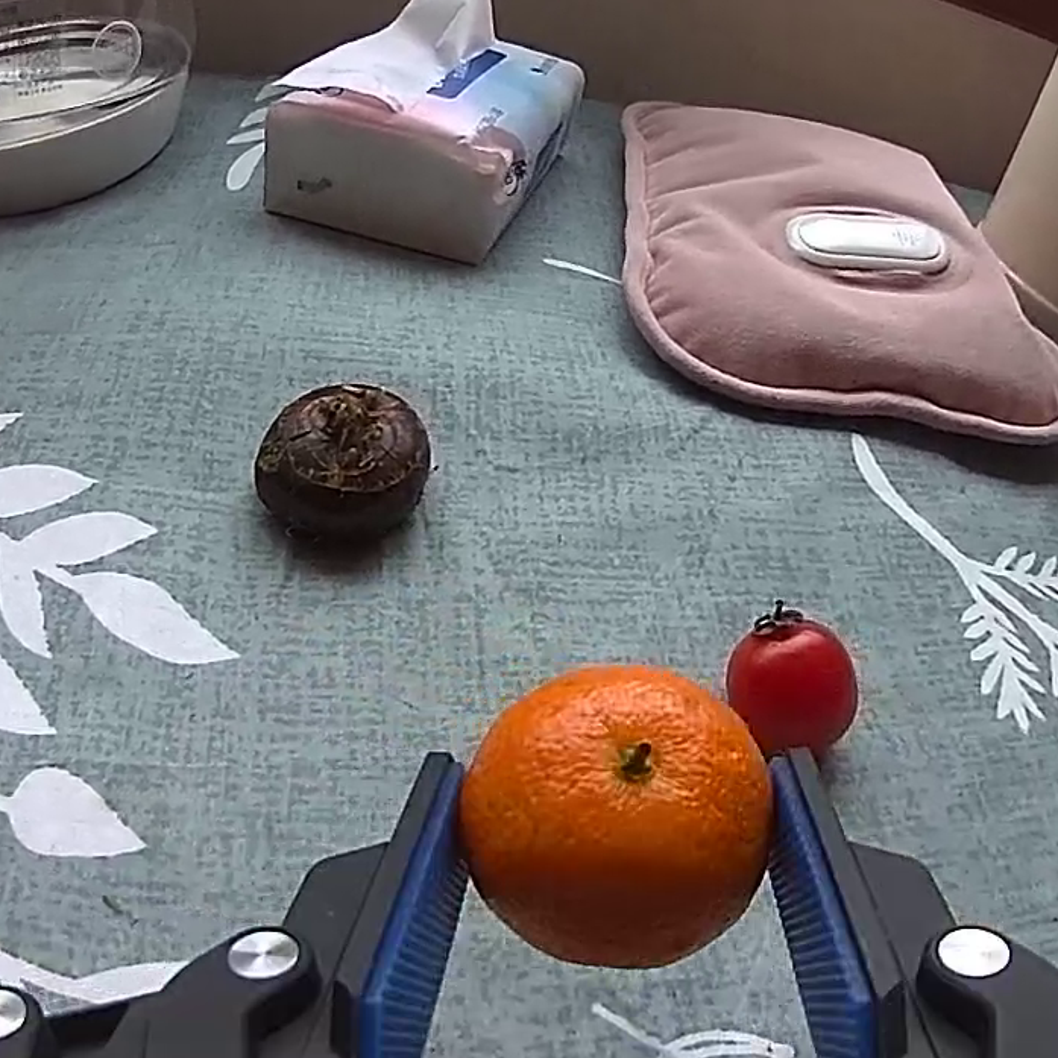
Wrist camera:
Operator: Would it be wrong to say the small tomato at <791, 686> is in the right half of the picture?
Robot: no
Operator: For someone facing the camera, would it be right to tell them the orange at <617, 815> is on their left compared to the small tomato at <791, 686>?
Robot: no
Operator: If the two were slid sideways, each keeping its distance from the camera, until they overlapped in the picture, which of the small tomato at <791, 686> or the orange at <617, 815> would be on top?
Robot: the orange
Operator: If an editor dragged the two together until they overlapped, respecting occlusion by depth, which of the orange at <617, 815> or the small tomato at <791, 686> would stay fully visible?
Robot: the orange
